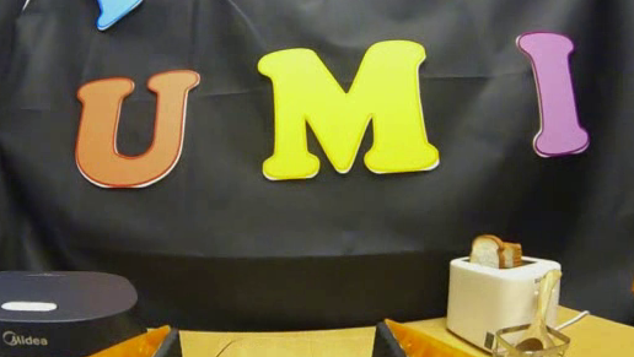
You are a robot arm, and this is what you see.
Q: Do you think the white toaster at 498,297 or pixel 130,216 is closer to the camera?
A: The white toaster at 498,297
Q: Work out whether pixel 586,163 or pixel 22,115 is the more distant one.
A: Pixel 22,115
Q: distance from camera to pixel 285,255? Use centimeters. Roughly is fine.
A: 69 cm
